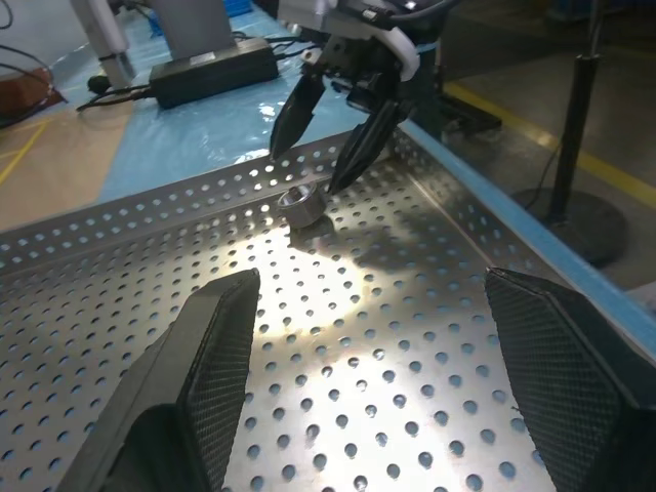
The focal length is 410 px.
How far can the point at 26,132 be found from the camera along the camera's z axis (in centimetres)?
70.3

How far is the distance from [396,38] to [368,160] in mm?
83

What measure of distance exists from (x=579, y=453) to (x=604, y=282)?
0.177 m

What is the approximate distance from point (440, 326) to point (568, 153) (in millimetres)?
1067

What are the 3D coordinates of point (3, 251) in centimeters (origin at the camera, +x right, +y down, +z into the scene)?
(-28.2, -0.1, 34.5)

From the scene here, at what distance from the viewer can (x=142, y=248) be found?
1.116ft

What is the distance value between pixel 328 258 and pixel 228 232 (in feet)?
0.327

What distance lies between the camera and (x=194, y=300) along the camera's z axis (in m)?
0.081

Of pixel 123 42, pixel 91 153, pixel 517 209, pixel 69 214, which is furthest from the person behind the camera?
pixel 123 42

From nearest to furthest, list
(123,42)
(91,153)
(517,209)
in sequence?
1. (517,209)
2. (91,153)
3. (123,42)

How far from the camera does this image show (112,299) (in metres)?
0.297

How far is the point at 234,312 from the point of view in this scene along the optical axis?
8.3 cm

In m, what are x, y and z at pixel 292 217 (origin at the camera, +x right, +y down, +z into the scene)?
(-0.027, -0.027, 0.319)

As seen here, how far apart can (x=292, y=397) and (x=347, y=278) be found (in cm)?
8.7

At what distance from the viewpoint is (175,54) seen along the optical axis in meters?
0.686

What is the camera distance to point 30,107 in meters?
0.780

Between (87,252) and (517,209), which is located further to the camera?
(87,252)

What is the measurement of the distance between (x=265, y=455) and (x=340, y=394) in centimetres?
4.5

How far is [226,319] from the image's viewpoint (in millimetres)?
77

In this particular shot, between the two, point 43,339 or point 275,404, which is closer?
point 275,404

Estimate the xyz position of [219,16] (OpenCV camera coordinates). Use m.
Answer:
(-0.178, -0.395, 0.659)

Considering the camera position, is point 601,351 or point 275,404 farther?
point 275,404

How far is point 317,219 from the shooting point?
32.3 cm
